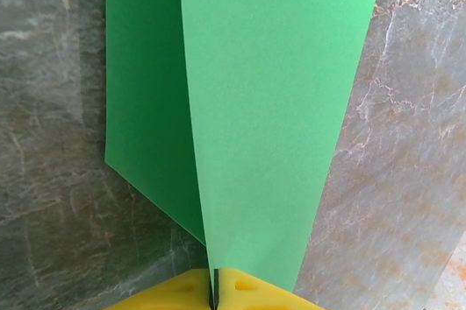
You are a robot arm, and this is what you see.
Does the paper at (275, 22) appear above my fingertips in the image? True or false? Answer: True.
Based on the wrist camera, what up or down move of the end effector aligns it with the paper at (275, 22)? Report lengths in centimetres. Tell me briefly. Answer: Estimate: 6.5 centimetres up.
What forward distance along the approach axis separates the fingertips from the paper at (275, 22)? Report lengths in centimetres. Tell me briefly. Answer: Close to 2.7 centimetres.
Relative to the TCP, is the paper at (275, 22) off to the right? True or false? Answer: true
